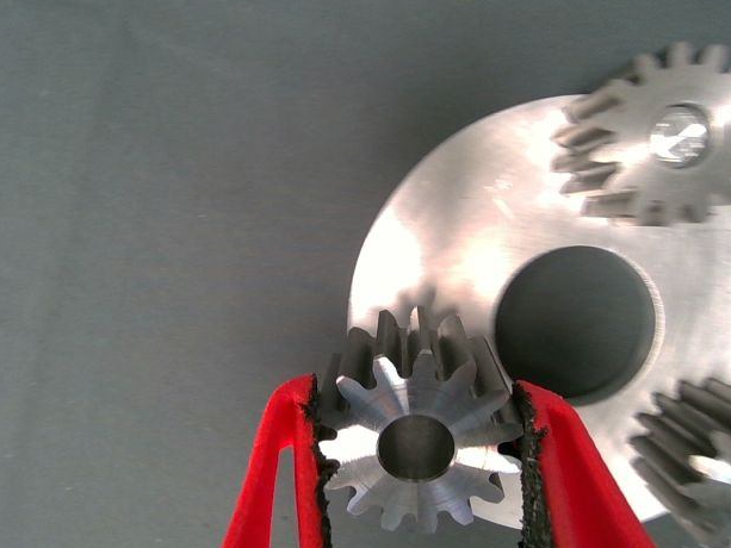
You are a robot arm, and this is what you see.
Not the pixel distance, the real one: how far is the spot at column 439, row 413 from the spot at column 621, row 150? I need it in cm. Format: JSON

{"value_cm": 7.5}

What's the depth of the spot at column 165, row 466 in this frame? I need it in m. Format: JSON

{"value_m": 0.156}

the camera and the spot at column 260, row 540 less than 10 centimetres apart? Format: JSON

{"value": true}

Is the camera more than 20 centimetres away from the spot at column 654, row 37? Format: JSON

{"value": false}

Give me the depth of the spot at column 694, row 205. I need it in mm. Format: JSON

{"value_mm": 107}

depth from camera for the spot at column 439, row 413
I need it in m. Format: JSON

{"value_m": 0.087}

